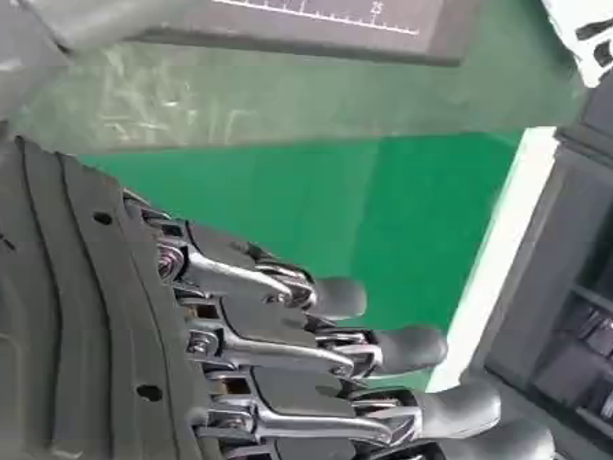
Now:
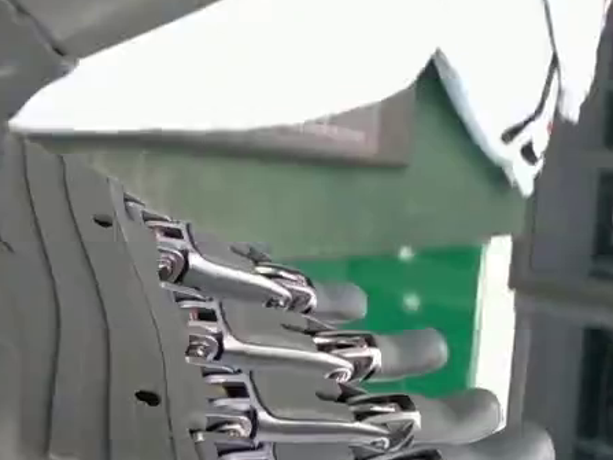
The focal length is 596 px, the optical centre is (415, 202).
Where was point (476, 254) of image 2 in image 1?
[518, 137]
